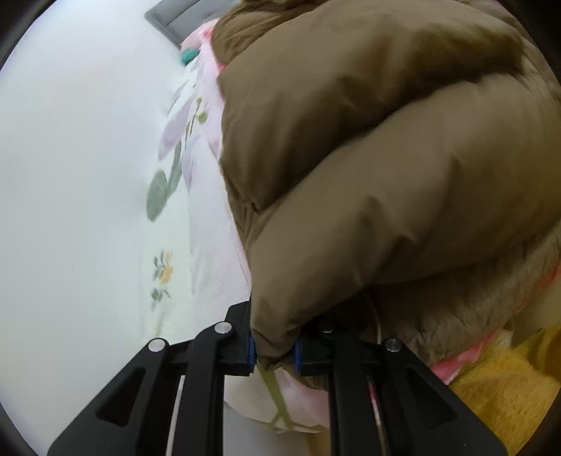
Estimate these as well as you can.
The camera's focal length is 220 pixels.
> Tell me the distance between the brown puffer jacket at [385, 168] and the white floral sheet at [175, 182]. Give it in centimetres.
34.9
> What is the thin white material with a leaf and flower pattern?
Floral-print fabric
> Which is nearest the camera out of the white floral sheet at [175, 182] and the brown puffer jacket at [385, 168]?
brown puffer jacket
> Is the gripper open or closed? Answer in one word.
Open
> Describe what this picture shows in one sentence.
A black gripper reaches toward a puffy brown padded item lying on white floral fabric, with some fuzzy mustard-yellow fabric at the lower right.
